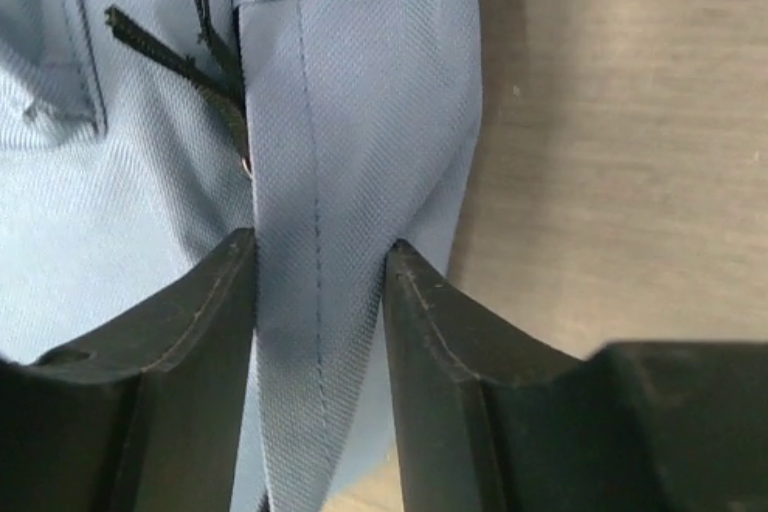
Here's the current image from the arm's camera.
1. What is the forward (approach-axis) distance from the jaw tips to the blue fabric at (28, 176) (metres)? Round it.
0.02
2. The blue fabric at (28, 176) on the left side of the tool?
yes
